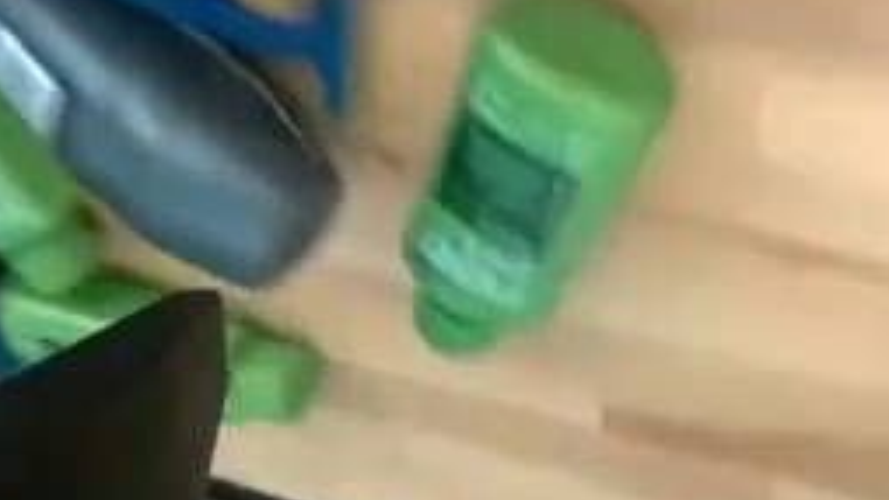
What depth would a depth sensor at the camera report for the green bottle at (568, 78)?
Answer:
about 0.204 m
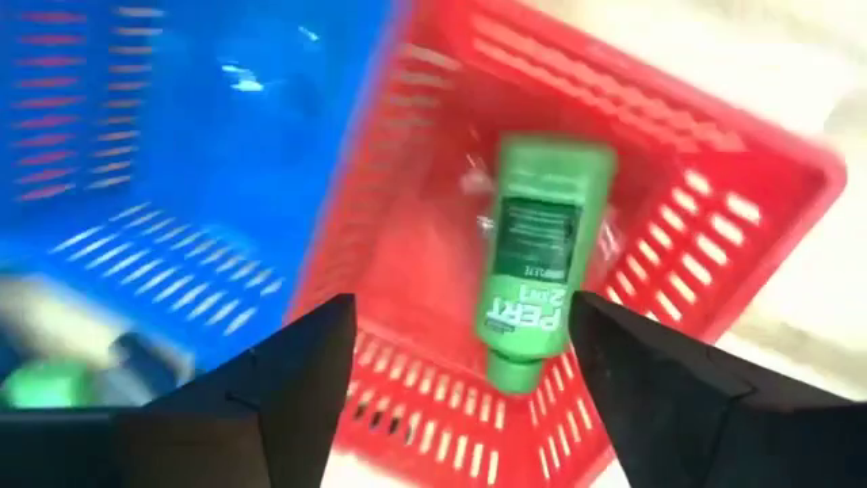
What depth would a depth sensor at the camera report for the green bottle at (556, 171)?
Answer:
about 0.141 m
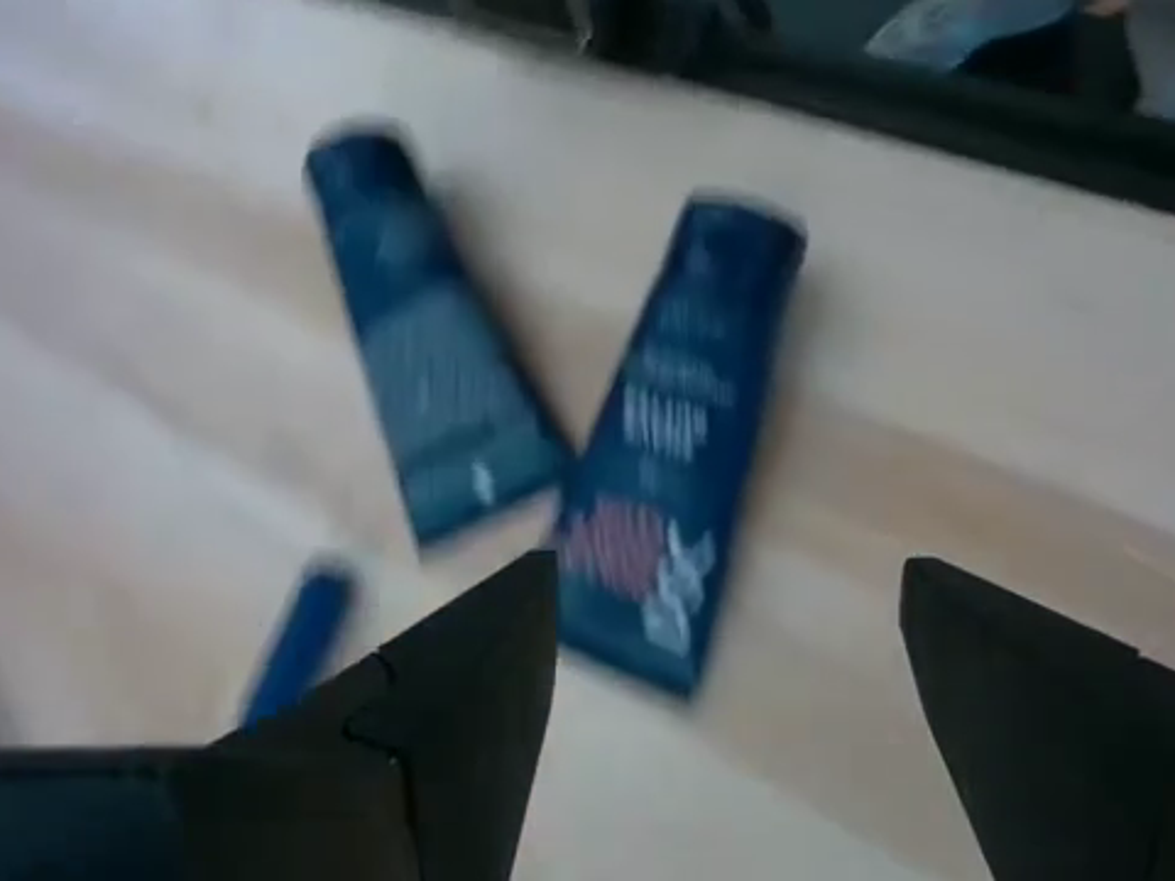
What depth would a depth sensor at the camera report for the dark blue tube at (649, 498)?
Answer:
about 0.169 m
